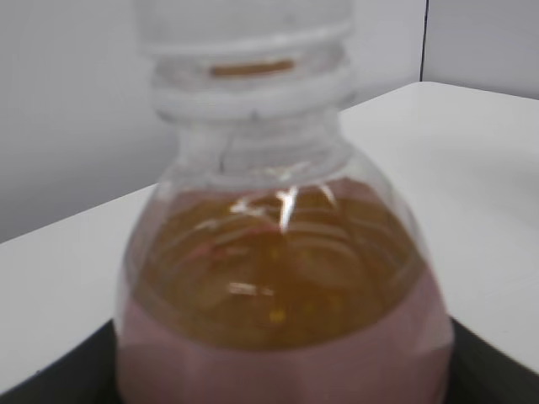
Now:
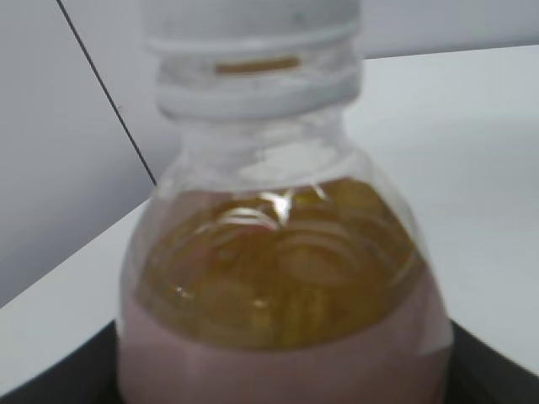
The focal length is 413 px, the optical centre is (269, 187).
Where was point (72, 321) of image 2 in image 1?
[119, 252]
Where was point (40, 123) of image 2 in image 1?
[132, 58]
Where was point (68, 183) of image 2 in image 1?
[139, 123]
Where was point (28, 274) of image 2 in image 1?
[79, 197]
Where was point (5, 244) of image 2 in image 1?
[68, 162]
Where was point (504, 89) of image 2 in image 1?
out of view
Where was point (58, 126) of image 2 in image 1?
[147, 66]
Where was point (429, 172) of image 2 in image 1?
[507, 215]
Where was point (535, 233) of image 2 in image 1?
out of view
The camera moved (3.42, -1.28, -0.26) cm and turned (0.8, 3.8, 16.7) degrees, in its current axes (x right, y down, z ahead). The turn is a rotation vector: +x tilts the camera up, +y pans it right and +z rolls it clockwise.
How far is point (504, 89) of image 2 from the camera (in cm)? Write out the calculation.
Match in image 1: out of view, so can't triangulate
Depth by eye ≈ 43.9 cm
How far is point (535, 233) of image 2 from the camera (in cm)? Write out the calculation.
Match in image 1: out of view, so can't triangulate
Depth by eye ≈ 26.8 cm
